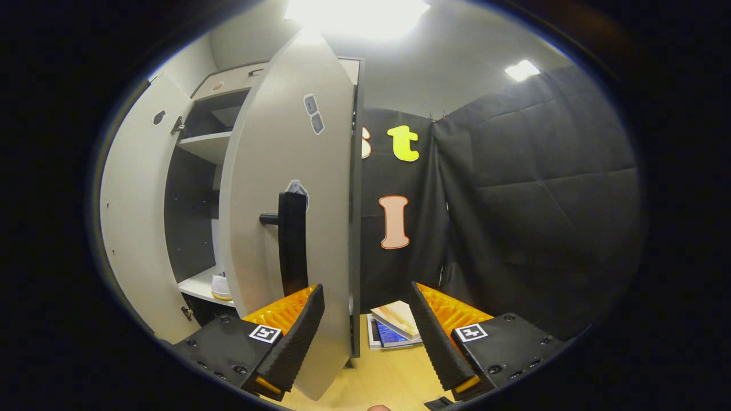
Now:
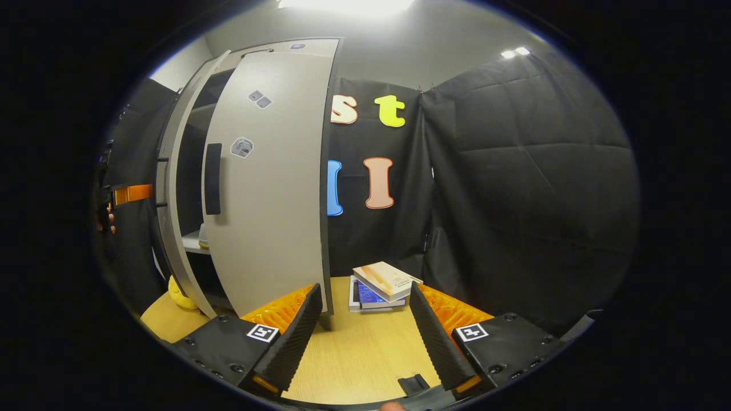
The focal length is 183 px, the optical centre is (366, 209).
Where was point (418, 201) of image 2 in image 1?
[434, 238]
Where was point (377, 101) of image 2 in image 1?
[390, 133]
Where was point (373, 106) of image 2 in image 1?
[386, 138]
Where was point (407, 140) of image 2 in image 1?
[421, 175]
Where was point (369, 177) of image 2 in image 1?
[385, 216]
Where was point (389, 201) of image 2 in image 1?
[405, 240]
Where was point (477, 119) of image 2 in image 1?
[495, 153]
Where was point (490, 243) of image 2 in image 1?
[508, 278]
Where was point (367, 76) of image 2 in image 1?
[378, 103]
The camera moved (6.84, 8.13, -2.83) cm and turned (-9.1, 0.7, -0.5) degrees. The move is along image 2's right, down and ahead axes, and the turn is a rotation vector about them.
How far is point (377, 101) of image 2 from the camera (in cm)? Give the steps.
Match in image 1: (390, 133)
Lens distortion: too large to triangulate
Estimated depth ≈ 95.5 cm
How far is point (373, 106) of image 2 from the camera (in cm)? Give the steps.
Match in image 1: (386, 138)
Lens distortion: too large to triangulate
Estimated depth ≈ 95.0 cm
